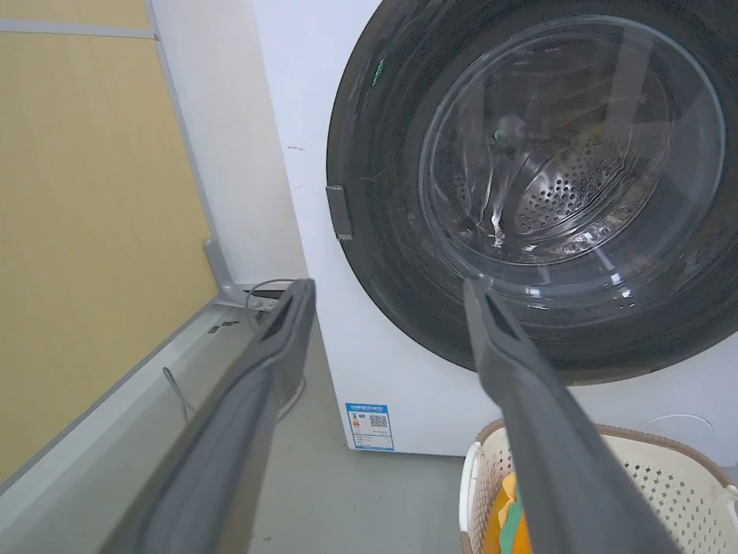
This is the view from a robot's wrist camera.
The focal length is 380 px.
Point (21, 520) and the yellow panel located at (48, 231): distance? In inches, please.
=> 20.3in
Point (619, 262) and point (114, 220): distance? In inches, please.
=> 37.6in
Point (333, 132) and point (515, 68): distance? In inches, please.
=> 7.7in
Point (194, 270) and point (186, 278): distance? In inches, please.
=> 1.4in
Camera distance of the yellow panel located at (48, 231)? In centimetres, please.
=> 71.4cm
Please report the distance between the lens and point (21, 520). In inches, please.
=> 26.6in
